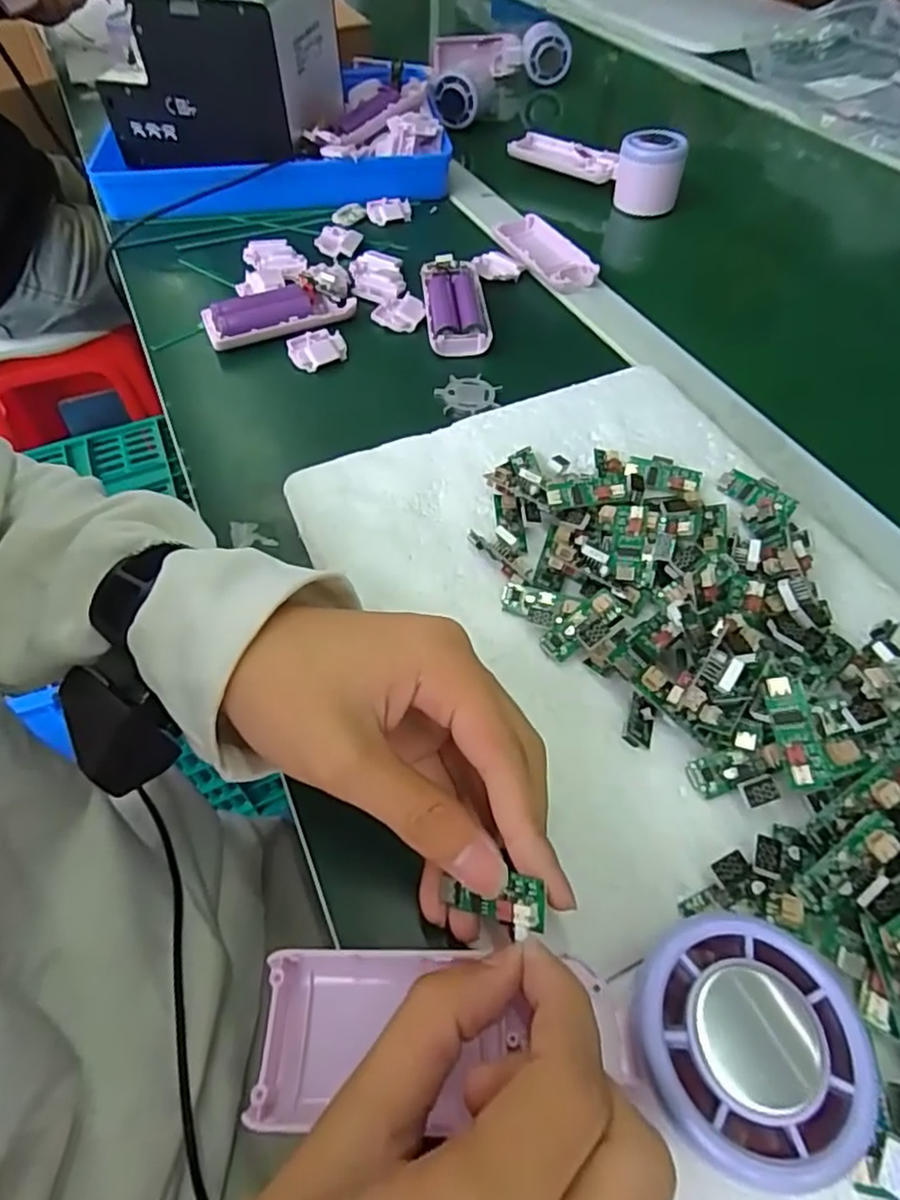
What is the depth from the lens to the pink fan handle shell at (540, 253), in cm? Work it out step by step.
Opposite edges: (505, 221), (589, 288)
Actual size across the line of sight: about 8.8 cm
Apparent size = sqrt((589 - 505)^2 + (288 - 221)^2) = 107 px
Focal length: about 660 px
Depth = focal length * actual size / apparent size = 660 * 8.8 / 107 = 54.3 cm
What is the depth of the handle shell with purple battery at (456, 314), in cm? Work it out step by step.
Opposite edges: (447, 255), (462, 359)
Actual size across the line of sight: about 7.8 cm
Apparent size = sqrt((462 - 447)^2 + (359 - 255)^2) = 105 px
Depth = focal length * actual size / apparent size = 660 * 7.8 / 105 = 49.0 cm
